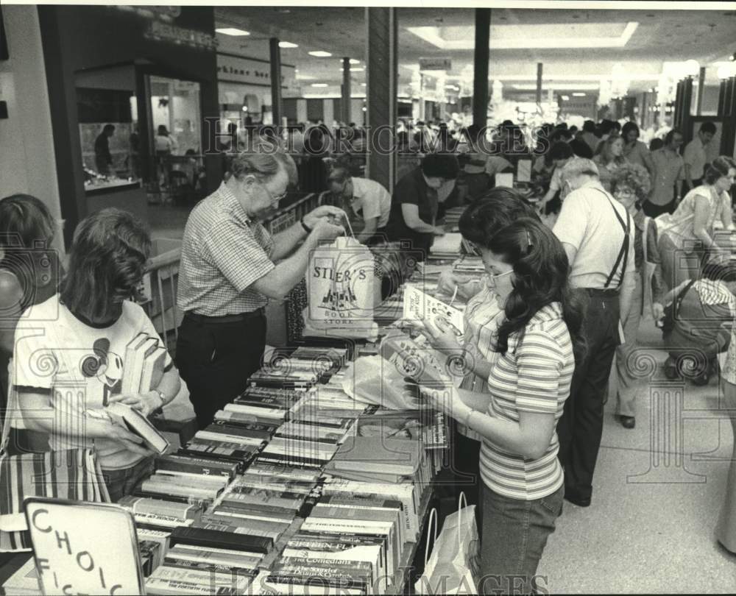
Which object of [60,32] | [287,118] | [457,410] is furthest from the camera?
[287,118]

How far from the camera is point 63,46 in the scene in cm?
591

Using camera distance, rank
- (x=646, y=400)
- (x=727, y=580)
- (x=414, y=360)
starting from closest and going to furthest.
1. (x=414, y=360)
2. (x=727, y=580)
3. (x=646, y=400)

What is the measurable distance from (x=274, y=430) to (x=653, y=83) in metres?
23.7

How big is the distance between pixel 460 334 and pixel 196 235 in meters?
1.04

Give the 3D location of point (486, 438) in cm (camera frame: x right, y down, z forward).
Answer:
(33, 39, 194)

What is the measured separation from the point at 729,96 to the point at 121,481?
15085 millimetres

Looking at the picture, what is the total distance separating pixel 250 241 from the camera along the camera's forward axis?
2.53 metres

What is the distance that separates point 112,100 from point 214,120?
172 cm

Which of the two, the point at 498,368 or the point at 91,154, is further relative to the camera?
the point at 91,154

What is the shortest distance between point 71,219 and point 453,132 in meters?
10.5

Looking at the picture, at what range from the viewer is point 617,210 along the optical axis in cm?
325

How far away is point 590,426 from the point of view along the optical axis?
11.0 feet

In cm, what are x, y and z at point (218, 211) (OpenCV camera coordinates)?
(-54, -32, 253)

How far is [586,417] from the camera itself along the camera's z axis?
11.1ft

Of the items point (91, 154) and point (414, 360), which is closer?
point (414, 360)

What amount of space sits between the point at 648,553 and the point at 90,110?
6.33 meters

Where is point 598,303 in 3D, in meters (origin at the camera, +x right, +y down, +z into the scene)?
(1.08, 0.03, 3.24)

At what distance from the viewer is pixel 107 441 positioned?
195 cm

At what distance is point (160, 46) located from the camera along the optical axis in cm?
833

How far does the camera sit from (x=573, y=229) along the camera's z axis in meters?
3.19

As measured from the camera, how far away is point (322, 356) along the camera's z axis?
284 cm

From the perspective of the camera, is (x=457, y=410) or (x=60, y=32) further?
(x=60, y=32)
